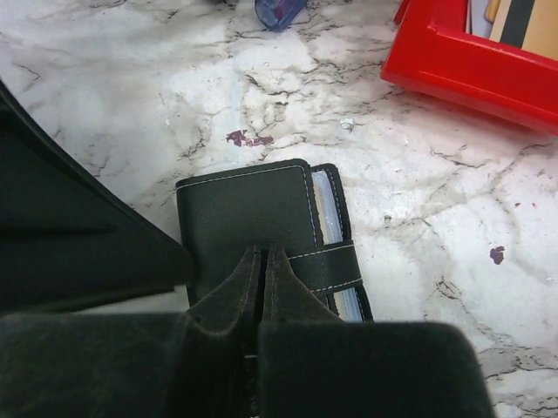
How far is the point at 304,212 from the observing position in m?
0.15

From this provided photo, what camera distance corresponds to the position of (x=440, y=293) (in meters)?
0.17

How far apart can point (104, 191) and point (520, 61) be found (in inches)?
7.12

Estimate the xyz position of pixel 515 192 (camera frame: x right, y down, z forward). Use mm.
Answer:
(128, -11, 185)

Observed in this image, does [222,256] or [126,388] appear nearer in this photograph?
[126,388]

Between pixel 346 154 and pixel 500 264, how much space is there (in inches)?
3.93

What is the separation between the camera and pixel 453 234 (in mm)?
180

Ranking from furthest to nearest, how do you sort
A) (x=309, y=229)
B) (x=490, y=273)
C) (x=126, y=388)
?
(x=490, y=273), (x=309, y=229), (x=126, y=388)

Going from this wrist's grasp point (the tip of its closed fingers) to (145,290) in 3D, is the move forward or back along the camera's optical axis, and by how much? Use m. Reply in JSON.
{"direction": "back", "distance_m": 0.028}

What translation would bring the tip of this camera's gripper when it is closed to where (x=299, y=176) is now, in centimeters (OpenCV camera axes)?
(1.4, -3.5, 0.5)

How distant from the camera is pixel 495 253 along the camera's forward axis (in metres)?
0.18

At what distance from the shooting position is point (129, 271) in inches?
4.68

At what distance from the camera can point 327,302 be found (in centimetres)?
15.1

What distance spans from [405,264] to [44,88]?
0.22m

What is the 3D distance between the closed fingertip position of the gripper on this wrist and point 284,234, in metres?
0.01

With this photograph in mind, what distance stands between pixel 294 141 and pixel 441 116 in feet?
0.28

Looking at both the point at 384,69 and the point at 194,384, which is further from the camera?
the point at 384,69

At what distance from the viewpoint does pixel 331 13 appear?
19.8 centimetres

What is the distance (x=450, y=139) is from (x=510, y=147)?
0.03 metres

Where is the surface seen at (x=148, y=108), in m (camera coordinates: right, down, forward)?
(-0.073, -0.056, 0.186)

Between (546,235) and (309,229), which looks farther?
(546,235)

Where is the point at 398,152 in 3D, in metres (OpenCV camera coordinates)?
(0.063, -0.032, 0.186)

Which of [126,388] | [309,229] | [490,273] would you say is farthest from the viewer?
[490,273]

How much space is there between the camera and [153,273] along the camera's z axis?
125mm

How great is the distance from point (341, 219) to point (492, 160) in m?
0.09

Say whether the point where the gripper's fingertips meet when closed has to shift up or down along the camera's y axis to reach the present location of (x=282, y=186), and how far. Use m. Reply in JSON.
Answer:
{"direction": "up", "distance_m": 0.031}

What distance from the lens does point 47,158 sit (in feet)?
0.36
